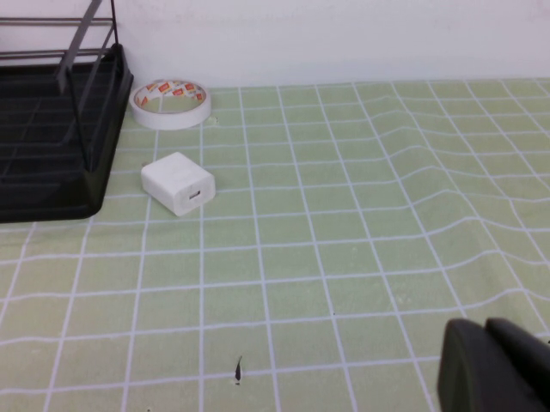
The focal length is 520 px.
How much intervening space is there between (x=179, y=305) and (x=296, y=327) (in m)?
0.09

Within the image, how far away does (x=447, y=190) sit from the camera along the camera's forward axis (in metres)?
0.51

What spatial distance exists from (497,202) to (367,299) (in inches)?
7.36

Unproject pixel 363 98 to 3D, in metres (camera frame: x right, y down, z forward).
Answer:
(0.113, -0.148, 0.650)

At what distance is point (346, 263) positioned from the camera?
1.416 feet

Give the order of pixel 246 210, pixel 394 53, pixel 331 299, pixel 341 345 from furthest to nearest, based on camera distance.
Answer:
pixel 394 53 → pixel 246 210 → pixel 331 299 → pixel 341 345

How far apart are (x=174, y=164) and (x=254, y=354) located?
20.7 centimetres

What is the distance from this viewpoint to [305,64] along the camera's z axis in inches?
26.65

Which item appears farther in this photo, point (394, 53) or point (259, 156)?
point (394, 53)

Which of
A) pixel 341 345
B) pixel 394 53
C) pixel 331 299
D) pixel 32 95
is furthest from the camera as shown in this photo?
pixel 394 53

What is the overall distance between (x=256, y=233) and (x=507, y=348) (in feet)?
1.19

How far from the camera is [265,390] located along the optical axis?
1.129 ft

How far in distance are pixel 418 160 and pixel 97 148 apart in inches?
12.71

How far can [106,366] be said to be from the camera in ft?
1.16

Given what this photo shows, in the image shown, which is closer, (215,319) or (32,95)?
(215,319)

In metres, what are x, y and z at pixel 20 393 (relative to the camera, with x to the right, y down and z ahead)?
(-0.163, 0.114, 0.338)

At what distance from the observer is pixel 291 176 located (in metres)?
0.52

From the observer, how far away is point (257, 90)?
2.170 feet

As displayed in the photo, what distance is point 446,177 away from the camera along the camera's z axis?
524mm

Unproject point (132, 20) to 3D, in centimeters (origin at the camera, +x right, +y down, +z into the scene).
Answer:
(-16.7, -23.5, 62.7)

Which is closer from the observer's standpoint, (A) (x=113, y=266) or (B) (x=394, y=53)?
(A) (x=113, y=266)

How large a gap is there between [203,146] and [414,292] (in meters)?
0.28

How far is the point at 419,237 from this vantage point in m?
0.46
